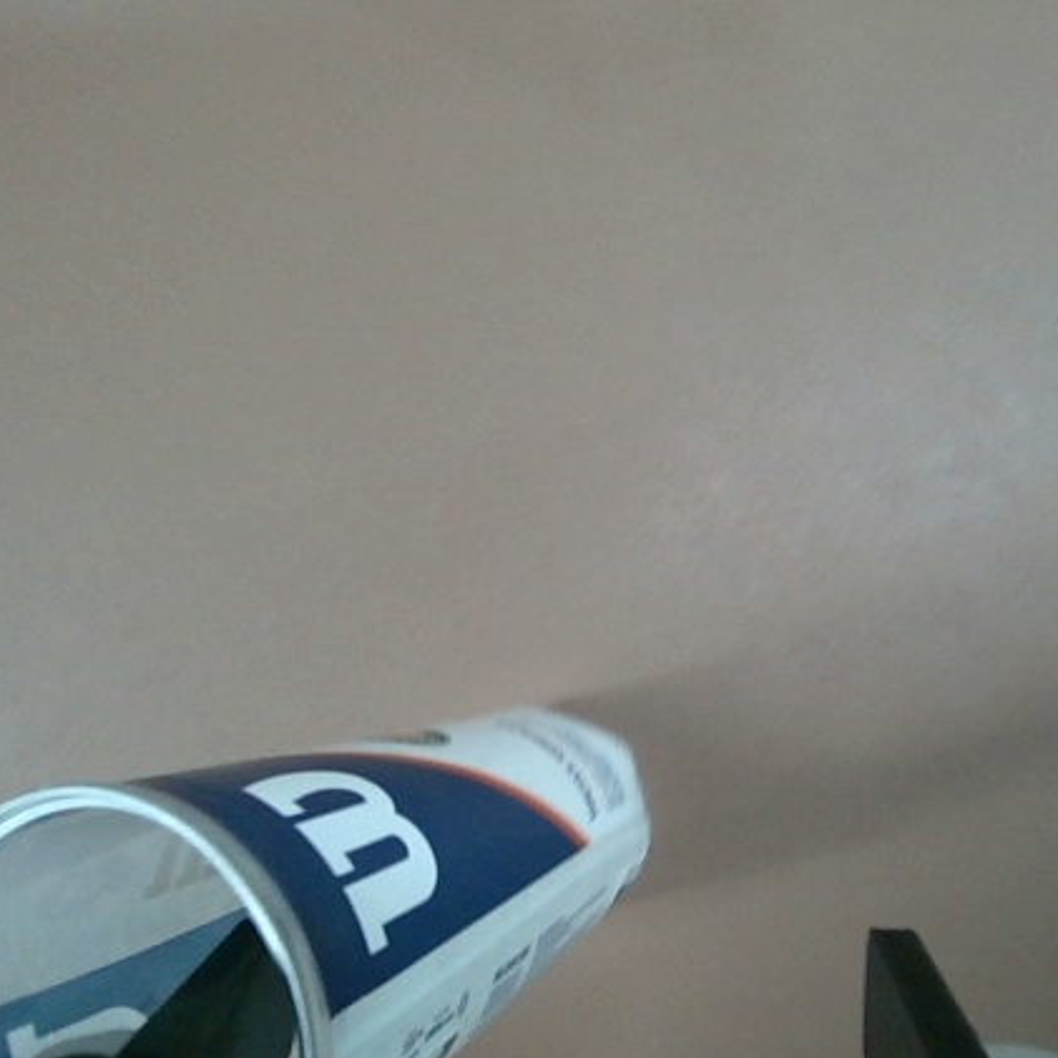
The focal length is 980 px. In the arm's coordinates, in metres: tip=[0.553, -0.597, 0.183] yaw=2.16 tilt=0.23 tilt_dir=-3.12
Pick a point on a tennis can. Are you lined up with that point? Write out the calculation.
Tennis can: pixel (423, 868)
Going straight down, the gripper lands at: (567, 924)
Error right in the picture ~ -0.025 m
Error up in the picture ~ 0.020 m
Picture right, in the arm's axes = (cos(yaw), sin(yaw)) = (cos(2.16), sin(2.16)) = (-0.556, 0.831)
Picture up, in the arm's axes = (-sin(yaw), cos(yaw)) = (-0.831, -0.556)
Move = error right * picture right + error up * picture up = -0.025 * (-0.556, 0.831) + 0.020 * (-0.831, -0.556) = (-0.003, -0.032) m
Target = tip + move = (0.553, -0.597) + (-0.003, -0.032) = (0.550, -0.629) m
Length of the move = sqrt((-0.003)**2 + (-0.032)**2) = 0.032 m
Lined up (within 0.02 m)? 0.032 >= 0.02, so no
